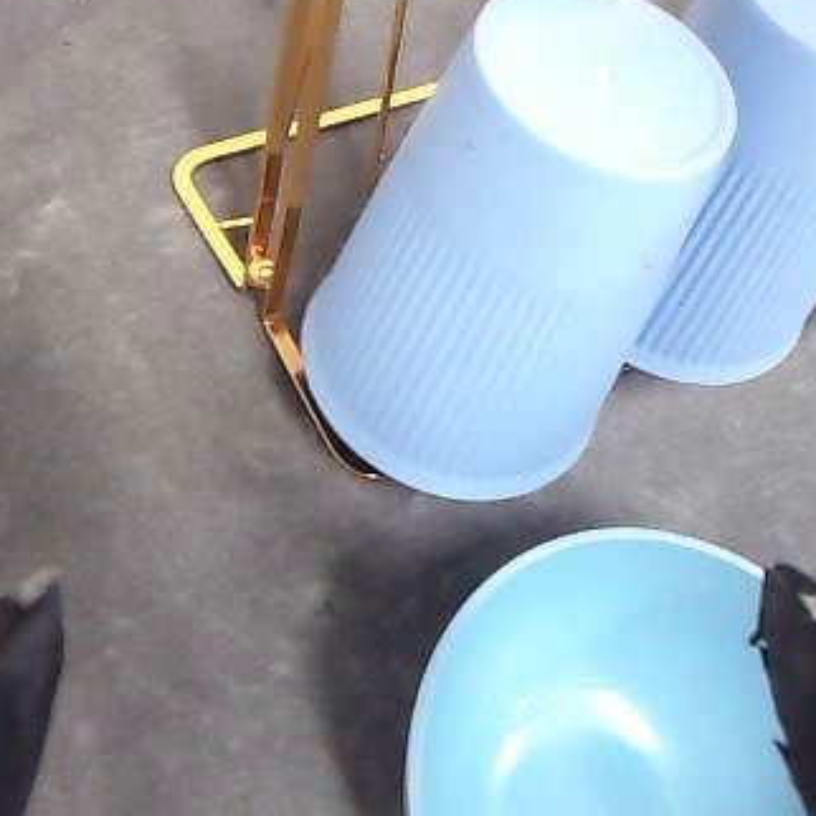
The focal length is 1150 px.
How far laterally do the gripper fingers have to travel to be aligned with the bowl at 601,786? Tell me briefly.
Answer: Around 0.047 meters to the right.
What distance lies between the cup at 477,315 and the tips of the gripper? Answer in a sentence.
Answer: The cup at 477,315 is 0.133 meters away.
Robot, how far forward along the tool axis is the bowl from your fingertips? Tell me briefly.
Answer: Close to 0.132 meters.
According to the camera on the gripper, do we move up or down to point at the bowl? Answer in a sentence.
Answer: That's a move down.
